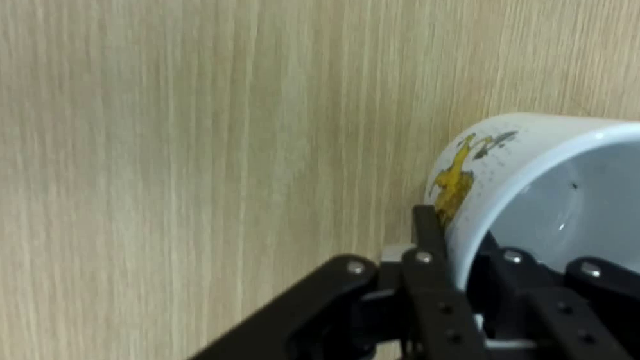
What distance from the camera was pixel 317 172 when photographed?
226 millimetres

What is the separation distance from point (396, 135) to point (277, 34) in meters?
0.070

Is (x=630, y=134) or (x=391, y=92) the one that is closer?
(x=630, y=134)

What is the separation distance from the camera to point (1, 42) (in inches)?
8.35

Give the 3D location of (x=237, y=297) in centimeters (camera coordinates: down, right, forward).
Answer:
(6.0, -4.2, 24.5)

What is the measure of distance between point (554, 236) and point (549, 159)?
112 mm

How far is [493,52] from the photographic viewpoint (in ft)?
0.688

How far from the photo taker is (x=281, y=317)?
10.1cm

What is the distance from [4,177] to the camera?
0.229 m

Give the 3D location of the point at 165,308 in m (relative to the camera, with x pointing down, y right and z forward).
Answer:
(0.066, -0.079, 0.247)

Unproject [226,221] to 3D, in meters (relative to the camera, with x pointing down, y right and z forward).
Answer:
(0.020, -0.045, 0.234)

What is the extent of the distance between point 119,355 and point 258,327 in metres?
0.191

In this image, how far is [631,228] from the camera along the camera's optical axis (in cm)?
17.2

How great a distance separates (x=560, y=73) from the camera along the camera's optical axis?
0.212m

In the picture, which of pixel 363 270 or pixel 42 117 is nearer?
pixel 363 270

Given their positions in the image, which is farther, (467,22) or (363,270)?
(467,22)

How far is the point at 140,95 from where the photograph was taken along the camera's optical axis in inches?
8.56

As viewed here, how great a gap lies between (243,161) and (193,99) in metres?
0.035

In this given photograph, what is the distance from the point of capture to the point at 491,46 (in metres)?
0.209

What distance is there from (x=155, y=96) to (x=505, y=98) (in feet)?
0.524

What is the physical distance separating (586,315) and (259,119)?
0.162 m
